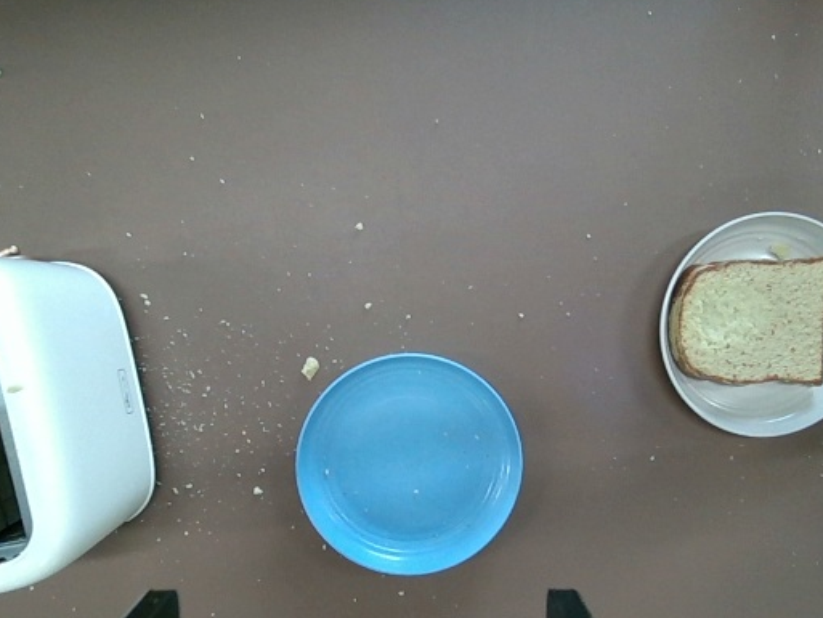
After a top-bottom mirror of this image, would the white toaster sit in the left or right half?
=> left
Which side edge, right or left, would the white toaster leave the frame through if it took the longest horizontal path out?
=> right
